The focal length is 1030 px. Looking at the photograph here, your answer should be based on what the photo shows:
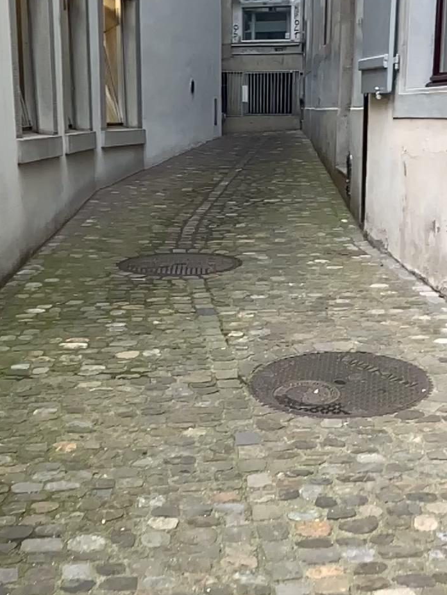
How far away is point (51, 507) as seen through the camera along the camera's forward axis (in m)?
3.10

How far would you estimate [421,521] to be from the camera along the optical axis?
292 cm

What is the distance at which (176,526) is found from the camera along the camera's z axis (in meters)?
2.96

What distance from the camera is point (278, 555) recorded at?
109 inches

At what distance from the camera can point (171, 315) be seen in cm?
493

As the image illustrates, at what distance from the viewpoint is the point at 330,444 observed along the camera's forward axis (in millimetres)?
3464

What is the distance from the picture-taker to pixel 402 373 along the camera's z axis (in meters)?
4.07

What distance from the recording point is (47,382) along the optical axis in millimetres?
4140

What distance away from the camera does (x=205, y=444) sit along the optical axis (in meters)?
3.51
